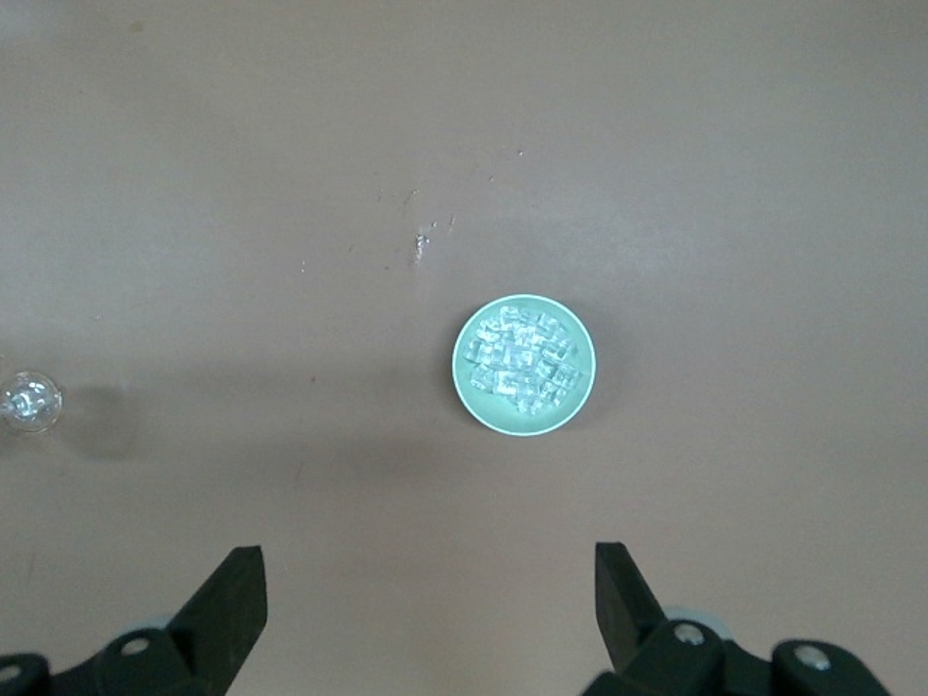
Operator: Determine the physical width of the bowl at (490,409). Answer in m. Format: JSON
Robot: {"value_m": 0.137}
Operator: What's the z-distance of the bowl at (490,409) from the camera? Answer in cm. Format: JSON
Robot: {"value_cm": 56.2}
